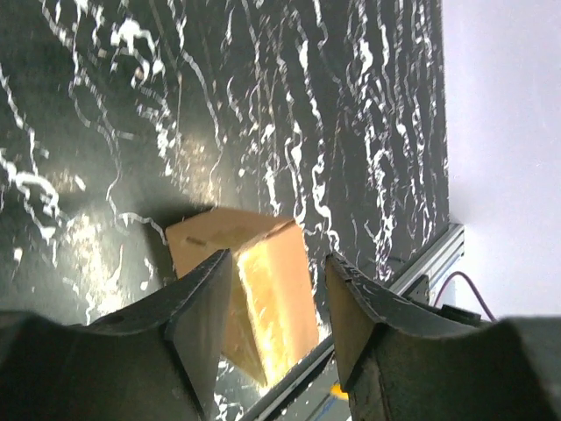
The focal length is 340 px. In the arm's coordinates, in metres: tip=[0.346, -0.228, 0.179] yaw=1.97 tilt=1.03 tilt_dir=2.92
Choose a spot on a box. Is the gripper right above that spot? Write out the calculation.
Box: at (272, 326)
Going straight down, the gripper lands at: (131, 222)
Offset right in the image: about 0.059 m
Offset up in the image: about -0.069 m
Image right, in the arm's axes = (cos(yaw), sin(yaw)) = (cos(1.97), sin(1.97)) = (-0.389, 0.921)
Image up, in the arm's axes = (-sin(yaw), cos(yaw)) = (-0.921, -0.389)
Move = offset right * image right + offset up * image up = 0.059 * (-0.389, 0.921) + (-0.069) * (-0.921, -0.389) = (0.041, 0.081) m
Goal = tip + move = (0.346, -0.228) + (0.041, 0.081) = (0.387, -0.147) m
Length of the move = sqrt(0.041^2 + 0.081^2) = 0.091 m
Lined up (within 0.02 m)? 0.091 >= 0.02, so no
